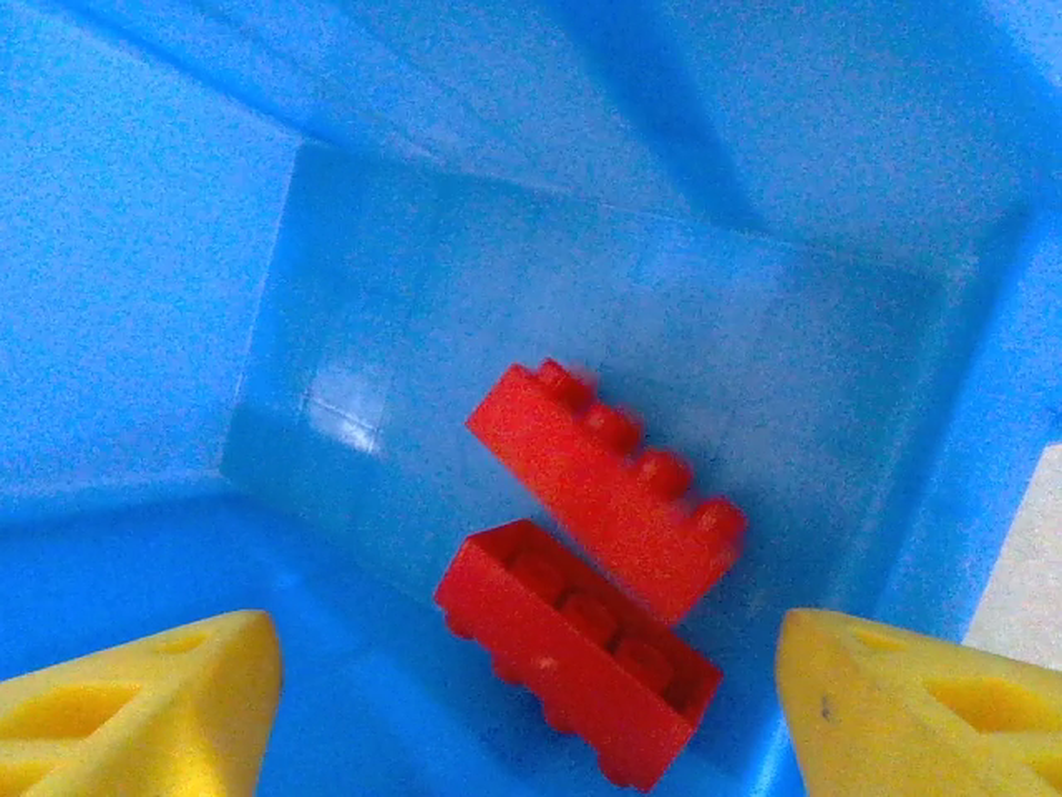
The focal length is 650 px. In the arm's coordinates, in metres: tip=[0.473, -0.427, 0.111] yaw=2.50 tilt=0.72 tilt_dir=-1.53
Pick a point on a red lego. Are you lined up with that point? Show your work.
Red lego: pixel (618, 681)
Spot straight below the gripper: (643, 583)
Error right in the picture ~ -0.004 m
Error up in the picture ~ -0.019 m
Picture right, in the arm's axes = (cos(yaw), sin(yaw)) = (cos(2.50), sin(2.50)) = (-0.801, 0.598)
Picture up, in the arm's axes = (-sin(yaw), cos(yaw)) = (-0.598, -0.801)
Move = error right * picture right + error up * picture up = -0.004 * (-0.801, 0.598) + (-0.019) * (-0.598, -0.801) = (0.015, 0.013) m
New position = tip + move = (0.473, -0.427) + (0.015, 0.013) = (0.488, -0.414) m
Distance to move = sqrt(0.015**2 + 0.013**2) = 0.01985 m
Lined up (within 0.02 m)? 0.01985 < 0.02, so yes
